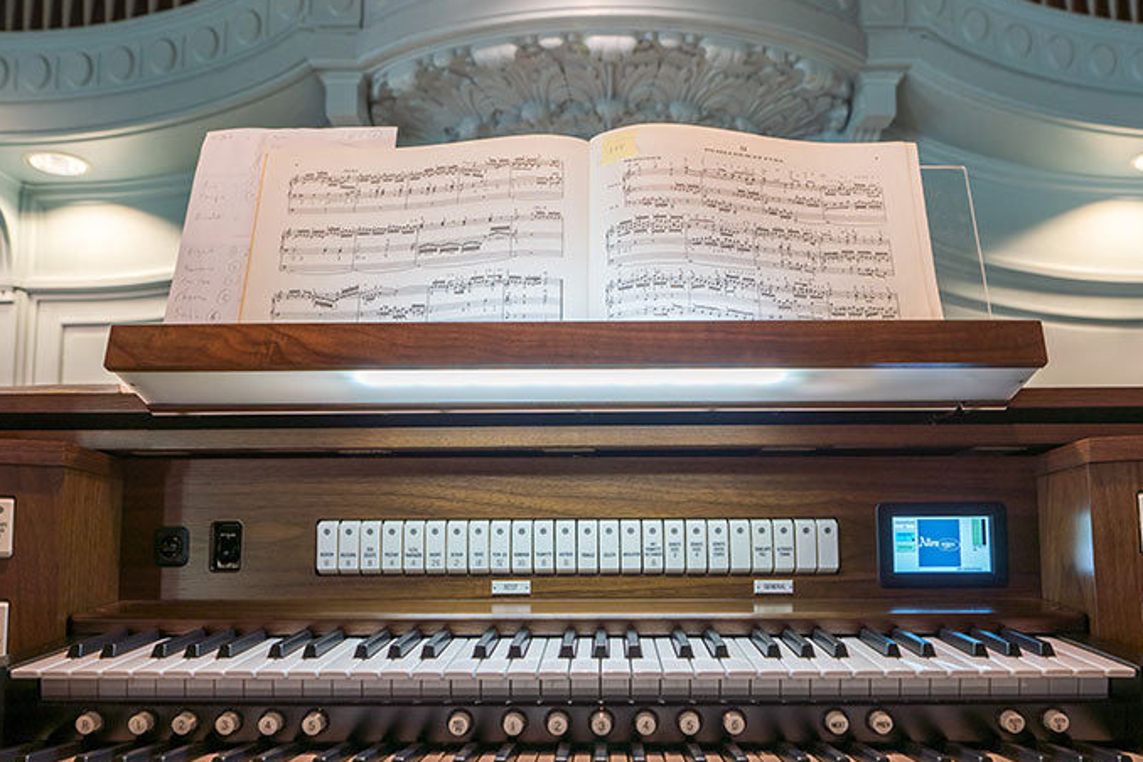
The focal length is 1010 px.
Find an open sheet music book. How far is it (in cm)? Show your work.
Location: (587, 233)
Opposite edges: (257, 233), (924, 226)
Span in pixels = √((924 - 257)² + (233 - 226)²) = 667 px
True span ≈ 57.2 cm
Depth = focal length · true span / span in pixels = 1010 · 57.2 / 667 = 86.6 cm
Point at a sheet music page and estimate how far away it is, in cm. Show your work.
Location: (757, 230)
Opposite edges: (592, 216), (929, 243)
Span in pixels = √((929 - 592)² + (243 - 216)²) = 338 px
True span ≈ 28.9 cm
Depth = focal length · true span / span in pixels = 1010 · 28.9 / 338 = 86.4 cm
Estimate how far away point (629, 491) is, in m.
0.910
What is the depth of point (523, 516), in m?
0.904
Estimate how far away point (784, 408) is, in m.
0.871
